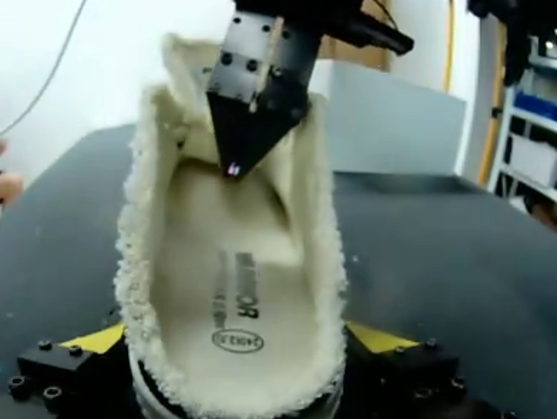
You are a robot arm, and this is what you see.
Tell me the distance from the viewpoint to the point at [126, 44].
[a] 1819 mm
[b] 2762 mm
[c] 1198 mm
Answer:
c
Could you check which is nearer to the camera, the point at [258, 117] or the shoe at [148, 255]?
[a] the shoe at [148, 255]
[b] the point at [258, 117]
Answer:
a
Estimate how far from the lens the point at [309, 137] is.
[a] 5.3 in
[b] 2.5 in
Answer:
a
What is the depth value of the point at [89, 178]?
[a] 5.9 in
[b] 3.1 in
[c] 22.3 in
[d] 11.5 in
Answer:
d
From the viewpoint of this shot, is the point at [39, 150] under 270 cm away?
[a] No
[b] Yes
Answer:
b
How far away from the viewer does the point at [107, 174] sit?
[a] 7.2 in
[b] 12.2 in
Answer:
b
